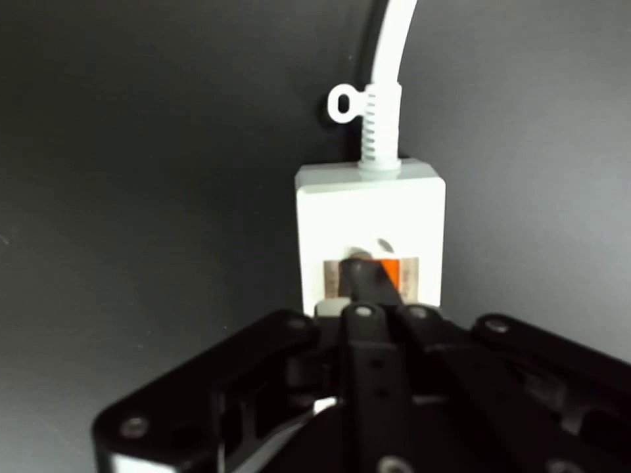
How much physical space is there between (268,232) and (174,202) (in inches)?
1.66

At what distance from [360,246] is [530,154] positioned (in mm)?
81

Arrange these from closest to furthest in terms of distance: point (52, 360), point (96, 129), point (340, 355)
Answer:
point (340, 355) → point (96, 129) → point (52, 360)

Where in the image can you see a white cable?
(392, 45)

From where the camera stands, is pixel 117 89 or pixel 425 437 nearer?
pixel 425 437

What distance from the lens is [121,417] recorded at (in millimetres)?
84

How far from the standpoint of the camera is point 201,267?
21.1 cm

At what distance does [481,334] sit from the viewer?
0.401 ft

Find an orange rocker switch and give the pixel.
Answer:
(392, 270)

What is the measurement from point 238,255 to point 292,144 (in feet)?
0.177

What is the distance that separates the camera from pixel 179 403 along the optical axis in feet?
0.292

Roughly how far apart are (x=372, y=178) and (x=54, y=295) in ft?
0.508

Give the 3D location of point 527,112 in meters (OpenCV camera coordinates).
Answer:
(0.081, -0.047, 0.192)

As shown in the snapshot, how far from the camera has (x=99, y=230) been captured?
0.205 meters

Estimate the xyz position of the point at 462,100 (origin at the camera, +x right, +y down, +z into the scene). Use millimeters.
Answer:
(56, -52, 190)

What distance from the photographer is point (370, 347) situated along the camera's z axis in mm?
104

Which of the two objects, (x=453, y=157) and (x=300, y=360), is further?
(x=453, y=157)

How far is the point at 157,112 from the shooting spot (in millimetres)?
189

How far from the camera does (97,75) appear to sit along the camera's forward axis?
18.4 cm
